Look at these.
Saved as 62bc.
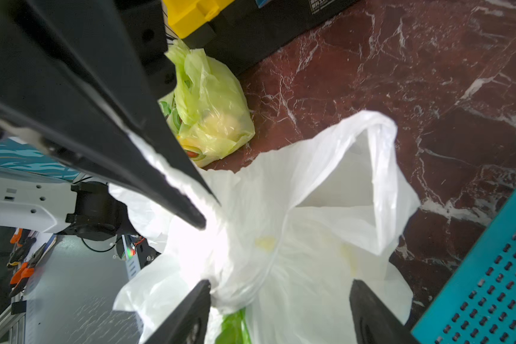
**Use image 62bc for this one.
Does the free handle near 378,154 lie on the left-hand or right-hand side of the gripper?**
Right, I think.

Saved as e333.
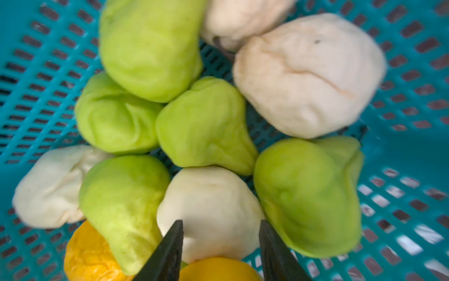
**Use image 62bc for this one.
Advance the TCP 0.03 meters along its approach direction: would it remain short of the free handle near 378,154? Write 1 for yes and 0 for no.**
0

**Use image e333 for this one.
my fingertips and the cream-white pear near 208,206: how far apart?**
It measures 0.016 meters.

